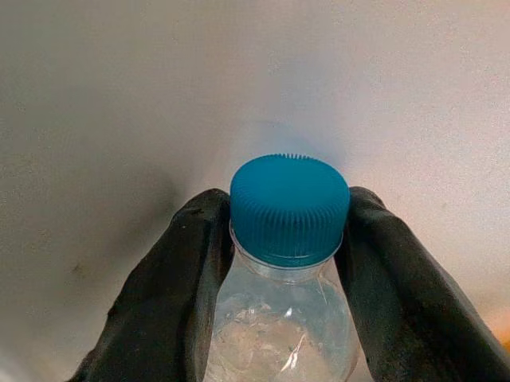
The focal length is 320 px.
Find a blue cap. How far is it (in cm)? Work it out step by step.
Pixel: (290, 208)
Endpoints: (230, 210), (348, 210)
Size in the image = 348 - 230 = 118 px
Actual size ≈ 3.0 cm
Distance from the camera = focal length × actual size / size in the image = 320 × 3.0 / 118 = 8.1 cm
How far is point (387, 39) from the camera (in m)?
0.086
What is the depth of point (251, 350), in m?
0.109
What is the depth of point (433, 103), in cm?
9.8
